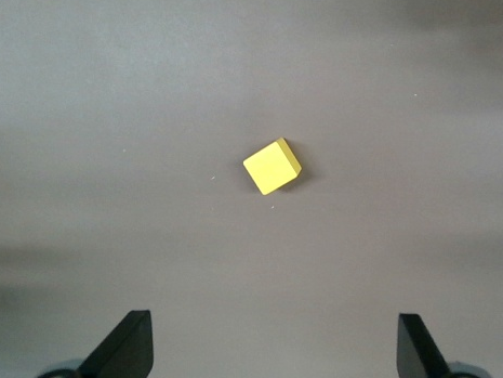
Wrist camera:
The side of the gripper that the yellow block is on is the left.
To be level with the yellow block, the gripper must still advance 0.34 m.
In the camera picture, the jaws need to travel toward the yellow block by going up.
